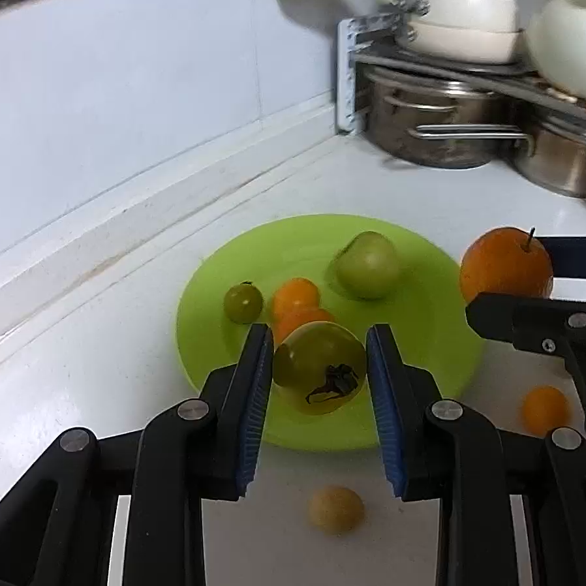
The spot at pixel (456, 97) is one hundred millimetres above the countertop.
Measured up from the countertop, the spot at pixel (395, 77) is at one hundred eleven millimetres.
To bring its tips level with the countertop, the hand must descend one hundred twenty-five millimetres.
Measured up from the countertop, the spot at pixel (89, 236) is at thirty-eight millimetres.
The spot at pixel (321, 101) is fifty-two millimetres above the countertop.
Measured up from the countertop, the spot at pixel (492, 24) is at one hundred eighty-seven millimetres.
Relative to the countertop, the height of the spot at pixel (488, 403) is zero millimetres.
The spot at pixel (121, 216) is forty millimetres above the countertop.
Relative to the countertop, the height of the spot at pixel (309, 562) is zero millimetres.
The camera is two hundred thirty-two millimetres above the countertop.
